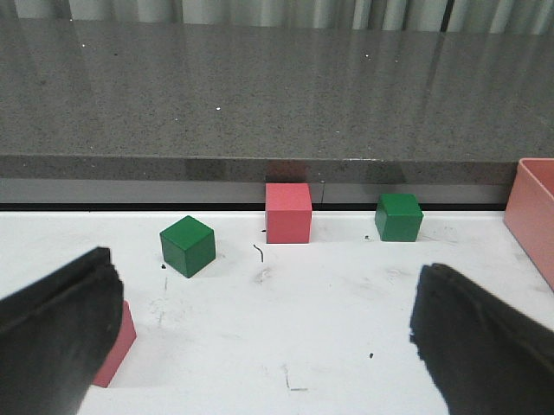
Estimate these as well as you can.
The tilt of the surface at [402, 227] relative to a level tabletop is 89 degrees.
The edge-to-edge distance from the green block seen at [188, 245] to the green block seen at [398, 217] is 22 centimetres.
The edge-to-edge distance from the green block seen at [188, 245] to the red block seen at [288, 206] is 7 centimetres.
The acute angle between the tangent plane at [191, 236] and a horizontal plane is 2 degrees.
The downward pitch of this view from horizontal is 38 degrees.
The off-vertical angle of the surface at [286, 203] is 88 degrees.
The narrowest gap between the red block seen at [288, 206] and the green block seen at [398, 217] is 10 centimetres.
